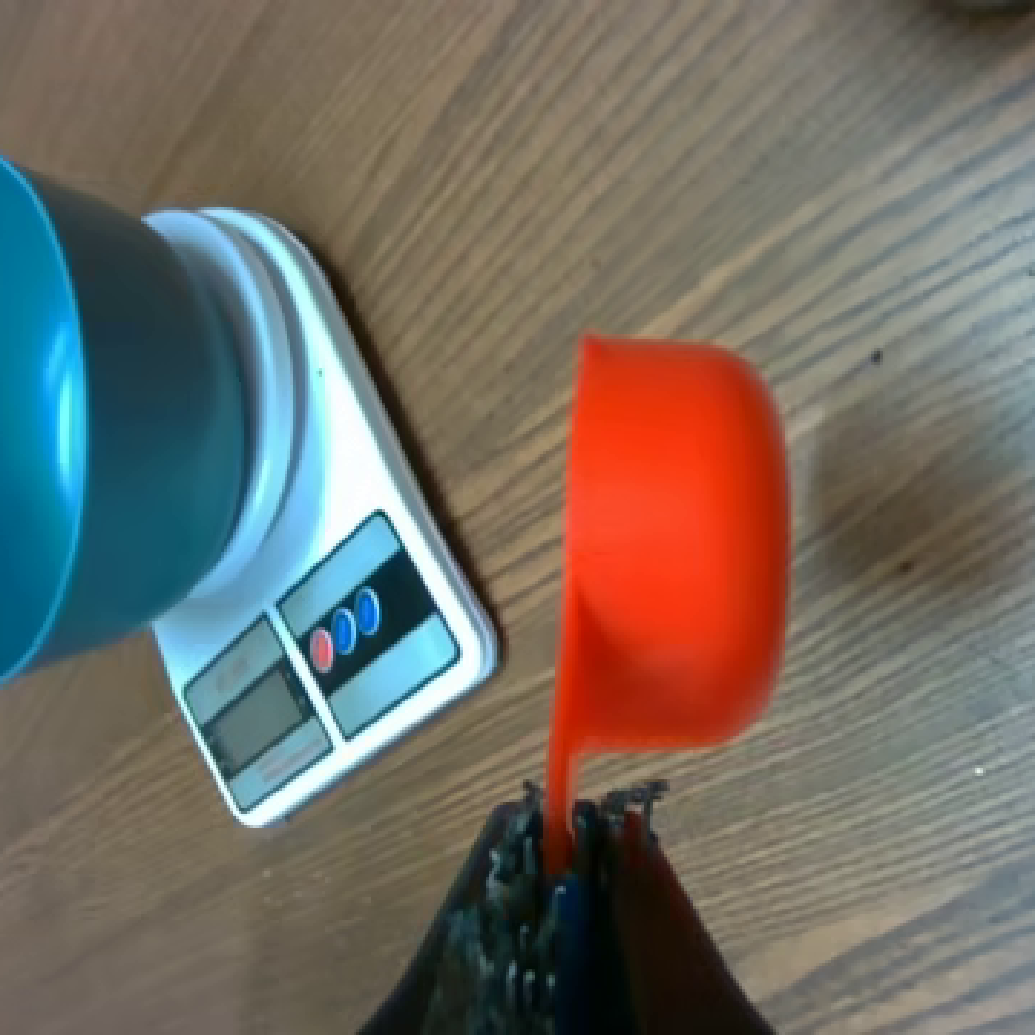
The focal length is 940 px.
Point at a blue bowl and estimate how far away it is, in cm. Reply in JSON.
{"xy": [56, 383], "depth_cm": 36.7}
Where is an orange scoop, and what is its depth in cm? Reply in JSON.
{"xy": [674, 527], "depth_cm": 11.5}
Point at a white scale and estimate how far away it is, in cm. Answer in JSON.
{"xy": [329, 636], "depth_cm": 31.8}
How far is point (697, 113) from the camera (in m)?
0.253
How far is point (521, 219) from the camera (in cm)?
29.0
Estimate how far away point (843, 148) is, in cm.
22.9
